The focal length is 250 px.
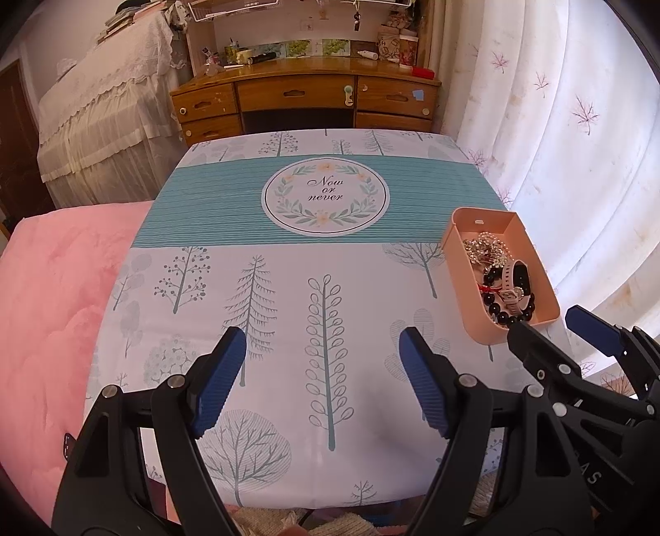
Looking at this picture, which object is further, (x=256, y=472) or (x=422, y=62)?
(x=422, y=62)

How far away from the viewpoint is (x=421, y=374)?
0.084 m

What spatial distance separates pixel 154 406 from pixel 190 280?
0.868 ft

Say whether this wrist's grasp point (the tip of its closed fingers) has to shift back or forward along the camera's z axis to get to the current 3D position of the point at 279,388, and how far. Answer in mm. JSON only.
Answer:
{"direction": "forward", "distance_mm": 86}

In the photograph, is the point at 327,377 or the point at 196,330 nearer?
the point at 327,377

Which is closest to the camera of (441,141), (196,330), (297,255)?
(196,330)

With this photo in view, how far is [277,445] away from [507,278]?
11.63 inches

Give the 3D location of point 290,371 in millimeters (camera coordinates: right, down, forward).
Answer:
(-31, 108, 227)

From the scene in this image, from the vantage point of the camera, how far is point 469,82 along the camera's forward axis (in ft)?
1.782

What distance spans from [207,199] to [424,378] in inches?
16.24

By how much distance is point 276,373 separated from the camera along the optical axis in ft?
0.740

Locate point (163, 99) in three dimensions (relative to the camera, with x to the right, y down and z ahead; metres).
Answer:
(-0.777, -0.781, 0.867)

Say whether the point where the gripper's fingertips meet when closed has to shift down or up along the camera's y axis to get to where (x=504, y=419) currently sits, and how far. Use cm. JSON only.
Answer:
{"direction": "down", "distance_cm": 1.9}

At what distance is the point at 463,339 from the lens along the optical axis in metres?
0.237

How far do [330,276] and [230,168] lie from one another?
0.310m

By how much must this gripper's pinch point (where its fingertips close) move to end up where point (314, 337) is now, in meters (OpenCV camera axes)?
(-0.009, 0.044, 0.117)

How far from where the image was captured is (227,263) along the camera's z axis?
0.308m

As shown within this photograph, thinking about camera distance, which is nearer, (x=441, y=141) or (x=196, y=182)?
(x=196, y=182)

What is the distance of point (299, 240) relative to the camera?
327mm

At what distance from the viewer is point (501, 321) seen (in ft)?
0.769

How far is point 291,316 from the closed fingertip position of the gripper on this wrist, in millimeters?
139

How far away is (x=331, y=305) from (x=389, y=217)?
15.9 centimetres

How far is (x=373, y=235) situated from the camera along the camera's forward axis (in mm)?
329

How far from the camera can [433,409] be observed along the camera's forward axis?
0.226 feet

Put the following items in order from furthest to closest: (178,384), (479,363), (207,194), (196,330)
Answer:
1. (207,194)
2. (196,330)
3. (479,363)
4. (178,384)

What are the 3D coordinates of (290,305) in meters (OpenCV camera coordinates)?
(-0.036, 0.050, 0.271)

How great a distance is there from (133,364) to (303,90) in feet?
3.335
